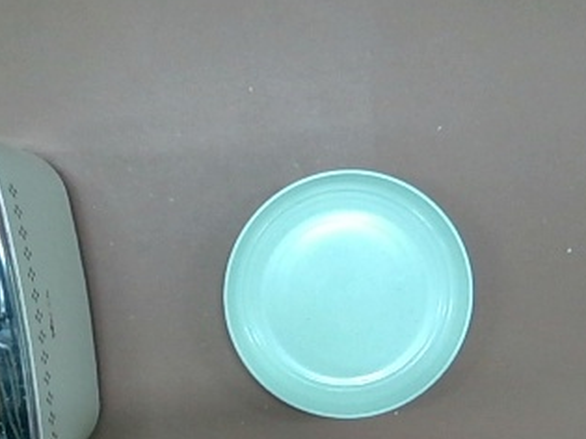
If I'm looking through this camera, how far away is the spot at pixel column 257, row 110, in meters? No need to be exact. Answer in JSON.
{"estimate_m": 0.60}
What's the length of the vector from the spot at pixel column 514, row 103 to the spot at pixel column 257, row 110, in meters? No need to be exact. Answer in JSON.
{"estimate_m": 0.21}
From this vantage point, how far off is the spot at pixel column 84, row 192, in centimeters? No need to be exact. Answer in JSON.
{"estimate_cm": 59}
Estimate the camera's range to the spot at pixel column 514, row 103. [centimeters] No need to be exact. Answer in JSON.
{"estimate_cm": 61}
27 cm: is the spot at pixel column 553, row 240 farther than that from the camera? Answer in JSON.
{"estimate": true}
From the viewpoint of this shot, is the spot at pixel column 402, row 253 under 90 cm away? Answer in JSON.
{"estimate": true}
